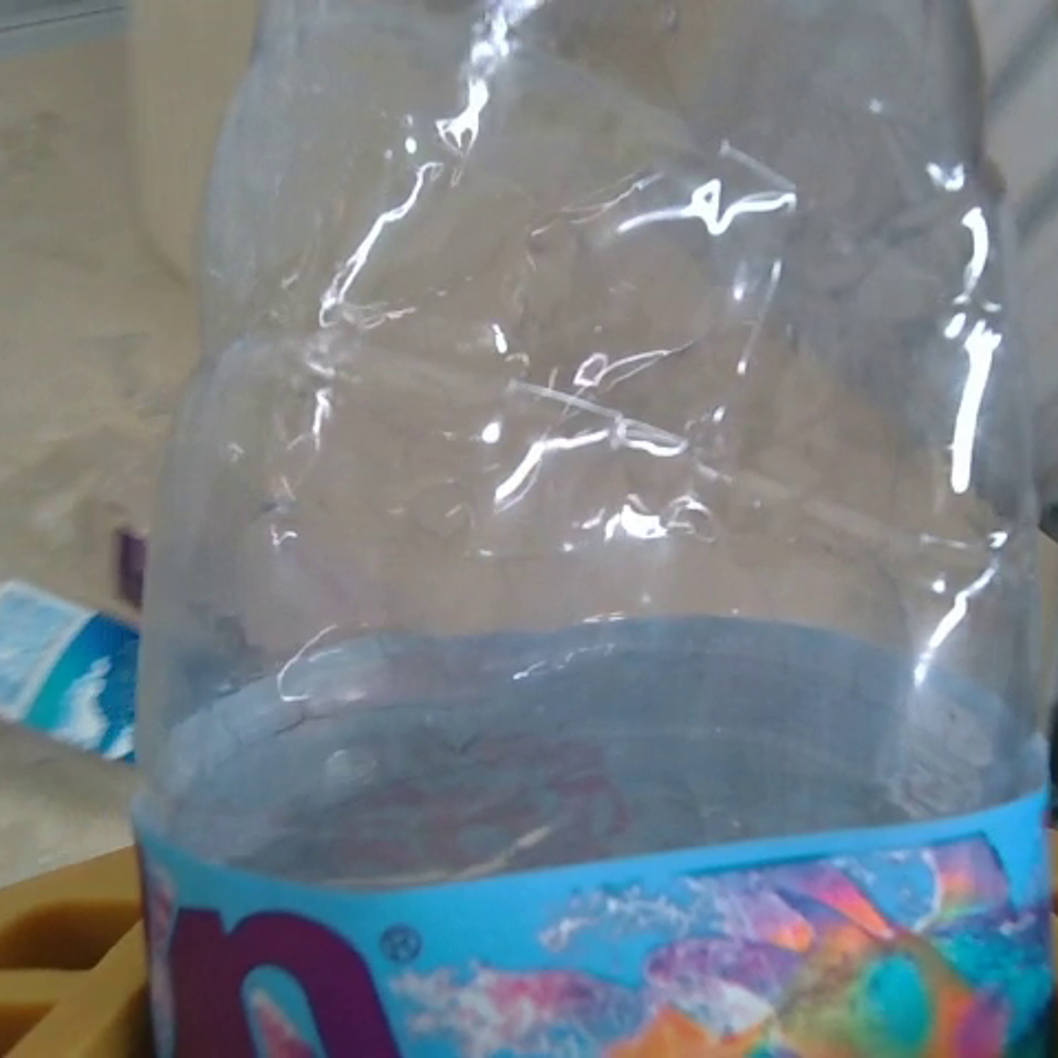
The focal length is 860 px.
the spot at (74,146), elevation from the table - 0.0cm
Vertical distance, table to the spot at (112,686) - 5.7cm
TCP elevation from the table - 24.5cm
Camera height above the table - 33.3cm
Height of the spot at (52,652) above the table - 5.8cm
